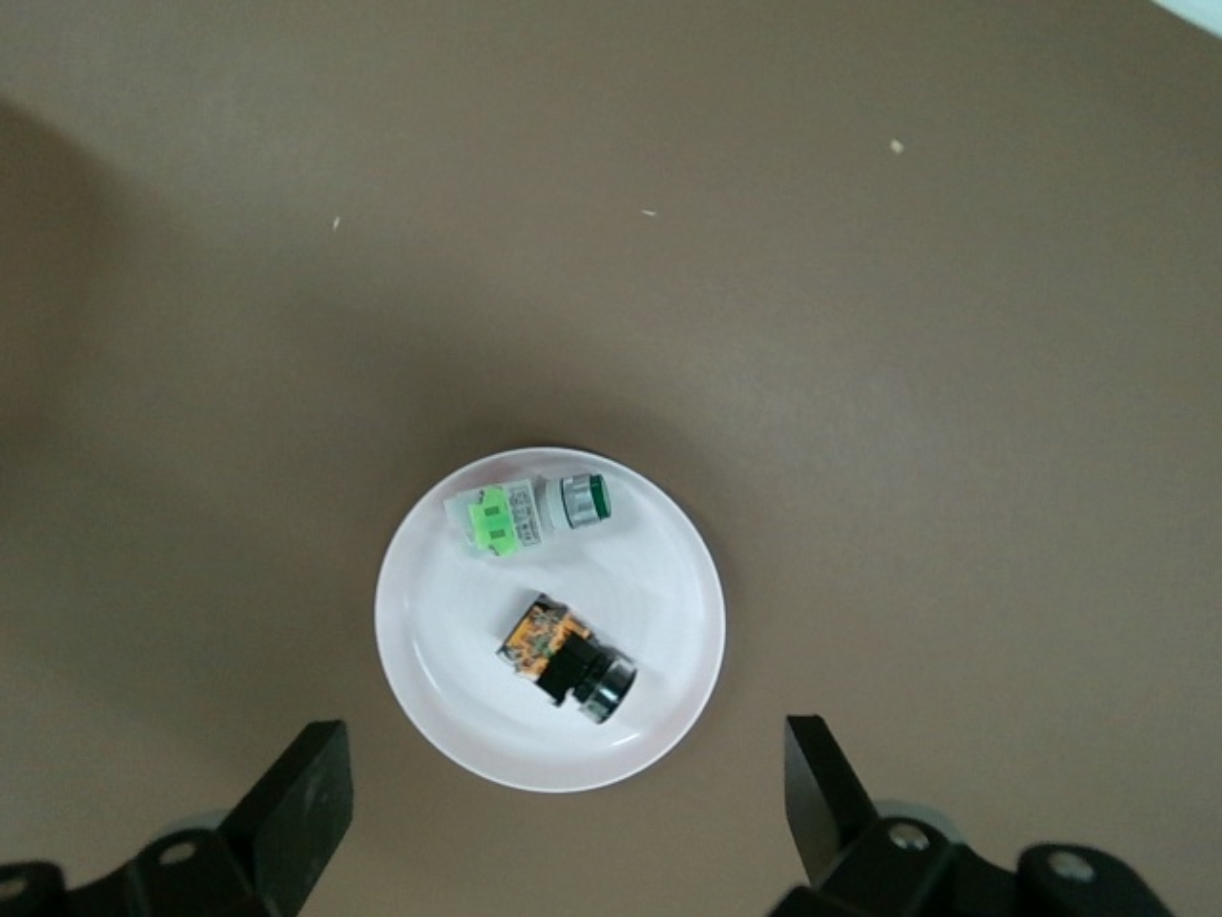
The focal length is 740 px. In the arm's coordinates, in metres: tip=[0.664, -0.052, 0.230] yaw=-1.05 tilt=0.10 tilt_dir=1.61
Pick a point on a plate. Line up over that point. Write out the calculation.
Plate: at (634, 574)
Where the gripper would land: (629, 543)
Offset right in the picture ≈ 0.003 m
Offset up in the picture ≈ -0.017 m
Picture right, in the arm's axes = (cos(yaw), sin(yaw)) = (cos(-1.05), sin(-1.05)) = (0.498, -0.867)
Picture up, in the arm's axes = (-sin(yaw), cos(yaw)) = (0.867, 0.498)
Move = offset right · picture right + offset up · picture up = 0.003 · (0.498, -0.867) + (-0.017) · (0.867, 0.498) = (-0.013, -0.011) m
Target = tip + move = (0.664, -0.052) + (-0.013, -0.011) = (0.651, -0.063) m
Length of the move = √((-0.013)² + (-0.011)²) = 0.017 m
Already lined up (within 0.02 m)? 0.017 < 0.02, so yes
